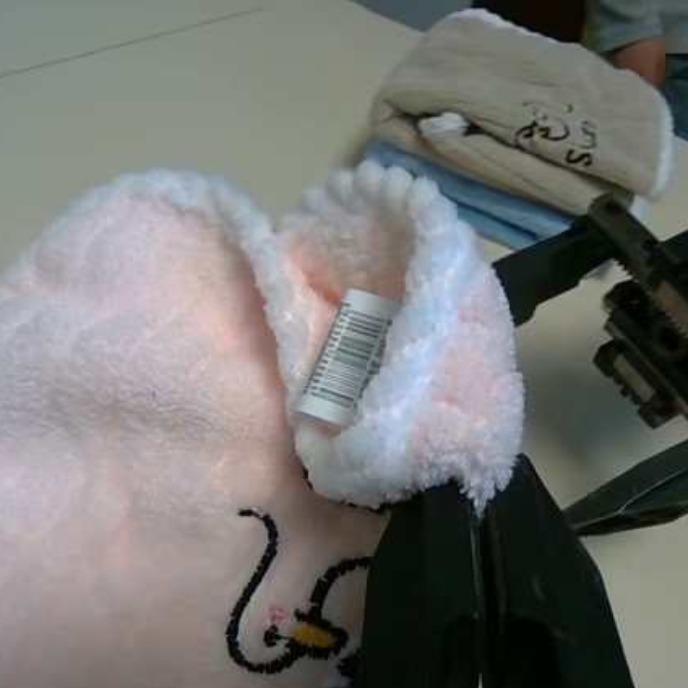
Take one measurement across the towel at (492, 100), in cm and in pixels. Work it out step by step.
Physical size ≈ 16.8 cm
Edges: (397, 65), (670, 165)
Size in pixels = √((670 - 397)² + (165 - 65)²) = 291 px
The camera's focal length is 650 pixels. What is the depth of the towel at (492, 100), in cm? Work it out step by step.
Distance = focal length · physical size / size in pixels = 650 · 16.8 / 291 = 37.5 cm
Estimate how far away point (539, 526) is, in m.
0.090
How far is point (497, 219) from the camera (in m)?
0.386
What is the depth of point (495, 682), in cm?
7.7
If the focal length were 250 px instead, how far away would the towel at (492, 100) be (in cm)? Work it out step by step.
Distance = focal length · physical size / size in pixels = 250 · 16.8 / 291 = 14.4 cm
